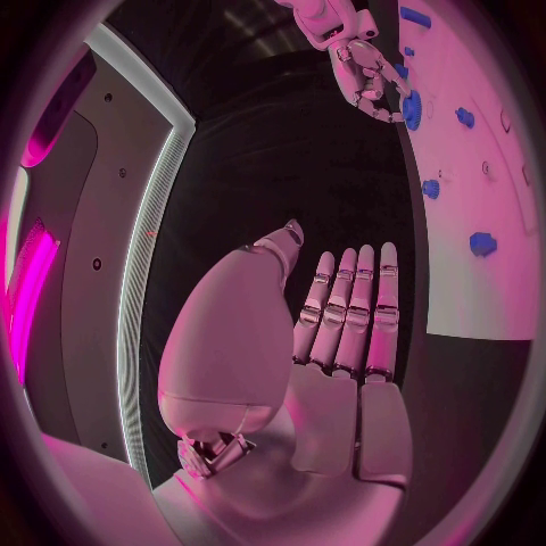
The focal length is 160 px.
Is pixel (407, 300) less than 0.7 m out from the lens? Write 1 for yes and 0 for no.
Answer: 1
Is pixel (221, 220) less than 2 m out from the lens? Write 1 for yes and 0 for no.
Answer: 1
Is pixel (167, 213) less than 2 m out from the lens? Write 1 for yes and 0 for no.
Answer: 1
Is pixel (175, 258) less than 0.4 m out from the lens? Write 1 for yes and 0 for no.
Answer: 0
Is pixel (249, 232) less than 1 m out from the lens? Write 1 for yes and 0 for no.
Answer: 1
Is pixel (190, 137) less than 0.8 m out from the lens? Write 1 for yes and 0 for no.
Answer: 0
